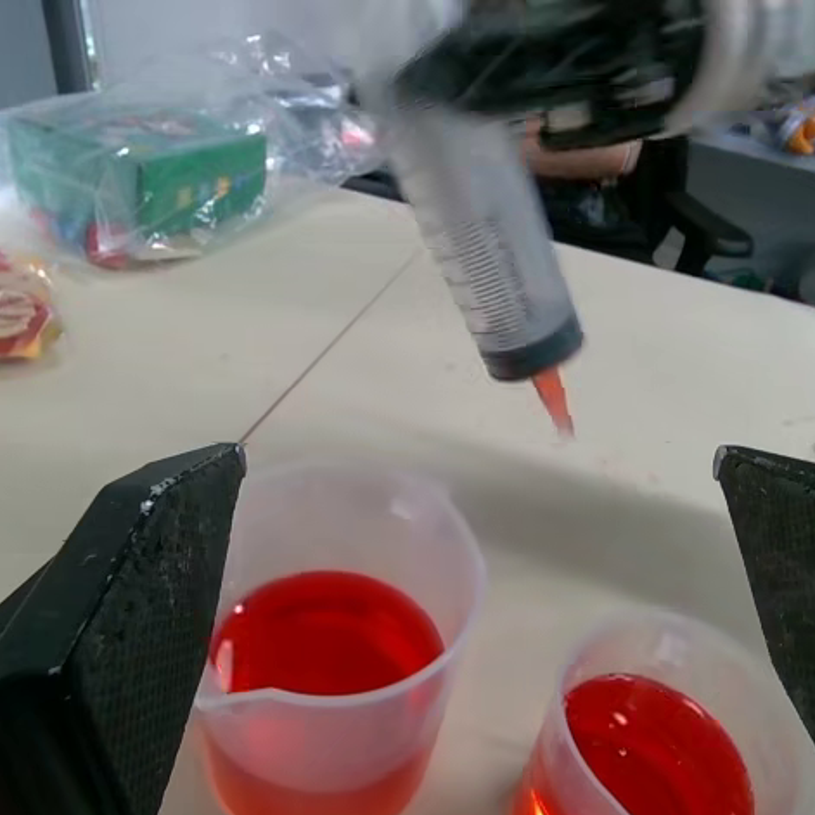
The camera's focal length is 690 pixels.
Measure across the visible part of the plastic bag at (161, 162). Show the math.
True size ≈ 30.6 cm
Edges: (26, 207), (345, 103)
Size in the image = √((345 − 26)² + (207 − 103)²) = 336 px
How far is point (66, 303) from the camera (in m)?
0.484
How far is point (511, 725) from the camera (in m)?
0.274
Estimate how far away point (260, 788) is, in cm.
20.8
